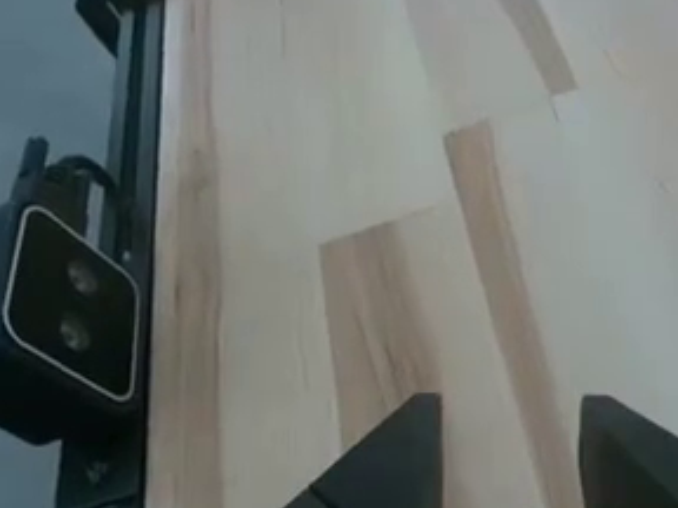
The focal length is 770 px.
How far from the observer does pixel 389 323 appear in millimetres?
202

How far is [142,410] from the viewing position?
0.707 ft

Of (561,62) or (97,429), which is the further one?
(561,62)

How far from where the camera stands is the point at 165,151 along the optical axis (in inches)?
11.10

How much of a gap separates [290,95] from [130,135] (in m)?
0.06

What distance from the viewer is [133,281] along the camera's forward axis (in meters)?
0.23

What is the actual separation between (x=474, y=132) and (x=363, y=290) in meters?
0.06

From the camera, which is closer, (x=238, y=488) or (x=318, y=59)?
(x=238, y=488)

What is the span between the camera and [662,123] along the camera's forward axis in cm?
20.5

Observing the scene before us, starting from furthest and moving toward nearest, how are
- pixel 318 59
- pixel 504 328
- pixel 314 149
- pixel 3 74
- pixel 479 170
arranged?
pixel 3 74, pixel 318 59, pixel 314 149, pixel 479 170, pixel 504 328

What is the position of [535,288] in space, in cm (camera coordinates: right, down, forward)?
(5.0, 0.9, 19.1)

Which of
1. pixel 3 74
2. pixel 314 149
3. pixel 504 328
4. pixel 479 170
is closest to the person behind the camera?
pixel 504 328

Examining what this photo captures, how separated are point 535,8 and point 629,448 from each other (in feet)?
0.67

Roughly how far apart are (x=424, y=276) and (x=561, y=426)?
0.190 ft

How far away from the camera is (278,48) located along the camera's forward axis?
0.29 meters

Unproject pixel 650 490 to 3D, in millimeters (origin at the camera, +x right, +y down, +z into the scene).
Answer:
(32, 24, 74)

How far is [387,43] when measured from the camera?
0.889ft

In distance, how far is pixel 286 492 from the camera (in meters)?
0.18

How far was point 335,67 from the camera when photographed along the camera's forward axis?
274 mm

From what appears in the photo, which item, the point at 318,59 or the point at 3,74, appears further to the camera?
the point at 3,74

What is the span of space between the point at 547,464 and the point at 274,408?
0.240 ft

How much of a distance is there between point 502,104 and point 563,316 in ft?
0.26

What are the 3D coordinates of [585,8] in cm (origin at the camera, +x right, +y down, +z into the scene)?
(8.0, -8.0, 24.4)
